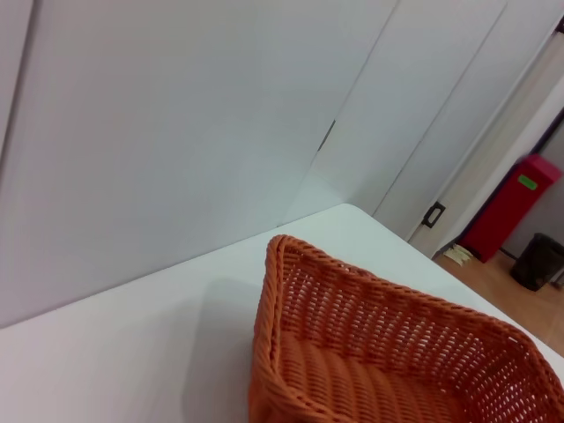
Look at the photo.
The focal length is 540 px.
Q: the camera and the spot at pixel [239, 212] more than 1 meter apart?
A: No
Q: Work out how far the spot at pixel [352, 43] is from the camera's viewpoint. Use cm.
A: 55.5 centimeters
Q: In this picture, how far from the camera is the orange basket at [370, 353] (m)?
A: 0.572 meters
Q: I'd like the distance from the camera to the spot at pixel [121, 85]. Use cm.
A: 36.0 centimeters
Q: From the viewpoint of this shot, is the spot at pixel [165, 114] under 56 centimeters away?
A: Yes
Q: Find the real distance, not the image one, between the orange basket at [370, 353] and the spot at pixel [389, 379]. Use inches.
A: 1.2 inches
